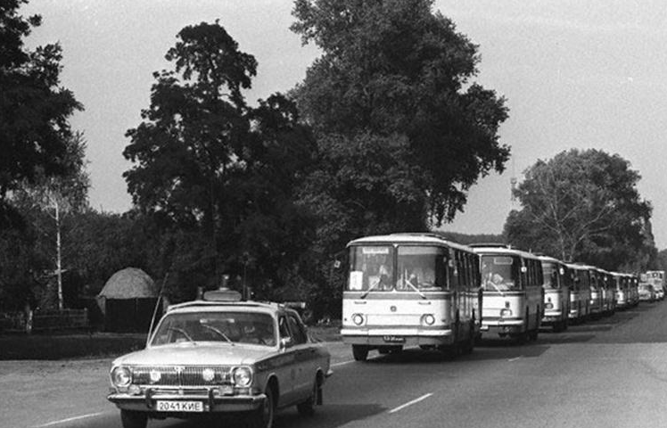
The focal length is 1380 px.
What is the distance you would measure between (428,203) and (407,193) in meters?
4.82

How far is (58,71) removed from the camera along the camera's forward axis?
129 ft

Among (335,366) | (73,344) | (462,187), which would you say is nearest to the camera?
(335,366)

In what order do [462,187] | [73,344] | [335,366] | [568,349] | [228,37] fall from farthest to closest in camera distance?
[462,187] → [228,37] → [73,344] → [568,349] → [335,366]

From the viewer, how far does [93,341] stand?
50871mm

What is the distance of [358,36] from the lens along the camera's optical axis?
204ft

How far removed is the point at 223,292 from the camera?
73.4 ft

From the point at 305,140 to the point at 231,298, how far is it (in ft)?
123

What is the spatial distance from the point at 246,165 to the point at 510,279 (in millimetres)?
16469

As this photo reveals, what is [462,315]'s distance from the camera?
3337cm

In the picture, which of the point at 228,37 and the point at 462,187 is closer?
the point at 228,37

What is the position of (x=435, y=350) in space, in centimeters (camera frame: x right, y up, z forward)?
(275, -368, 3707)

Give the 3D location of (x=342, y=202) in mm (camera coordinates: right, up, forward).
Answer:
(428, 510, 63030)

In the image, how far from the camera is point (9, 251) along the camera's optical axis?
236 feet

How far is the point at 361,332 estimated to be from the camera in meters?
31.0

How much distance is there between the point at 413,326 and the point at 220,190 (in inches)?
962

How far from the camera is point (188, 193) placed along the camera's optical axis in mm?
53397

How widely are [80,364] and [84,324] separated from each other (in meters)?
38.1

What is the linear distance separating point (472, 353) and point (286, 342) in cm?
2001

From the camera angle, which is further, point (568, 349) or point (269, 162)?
point (269, 162)

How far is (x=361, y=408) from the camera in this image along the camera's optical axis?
19288mm

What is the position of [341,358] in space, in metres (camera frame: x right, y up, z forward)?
(0.19, -3.57, 33.98)

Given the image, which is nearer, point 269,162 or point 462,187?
point 269,162
